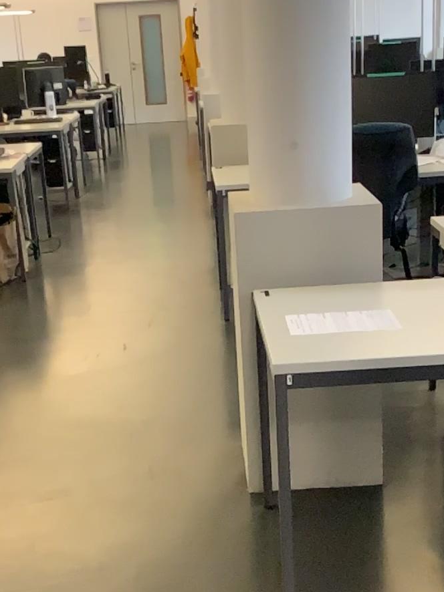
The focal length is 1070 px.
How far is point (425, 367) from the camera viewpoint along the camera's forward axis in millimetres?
2553

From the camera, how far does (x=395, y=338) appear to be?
8.96ft

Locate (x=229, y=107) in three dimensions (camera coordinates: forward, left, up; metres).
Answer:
(3.51, -0.03, 0.60)

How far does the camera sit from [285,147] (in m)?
3.47

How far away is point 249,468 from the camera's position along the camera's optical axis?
143 inches

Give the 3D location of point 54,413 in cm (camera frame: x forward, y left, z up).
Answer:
(448, 70, -49)

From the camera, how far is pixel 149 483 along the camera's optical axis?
12.2ft

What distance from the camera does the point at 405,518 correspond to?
3341 mm

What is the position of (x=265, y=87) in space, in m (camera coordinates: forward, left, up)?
(3.46, -0.14, 0.65)

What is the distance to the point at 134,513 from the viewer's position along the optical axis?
137 inches

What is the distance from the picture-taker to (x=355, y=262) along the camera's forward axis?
11.4 feet

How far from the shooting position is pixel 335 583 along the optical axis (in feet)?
9.69
